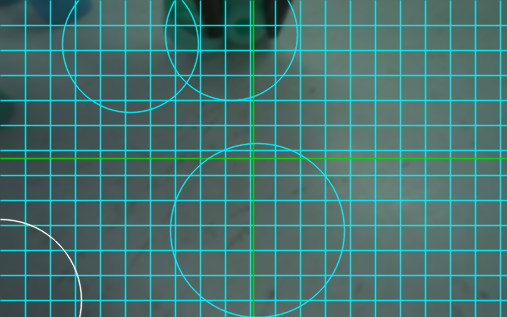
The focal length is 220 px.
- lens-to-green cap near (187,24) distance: 9 cm
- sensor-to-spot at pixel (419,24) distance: 10 cm
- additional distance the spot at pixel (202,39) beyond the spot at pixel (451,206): 2 cm
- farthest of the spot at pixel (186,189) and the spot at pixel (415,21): The spot at pixel (415,21)
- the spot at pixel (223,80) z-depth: 9 cm
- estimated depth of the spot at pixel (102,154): 7 cm
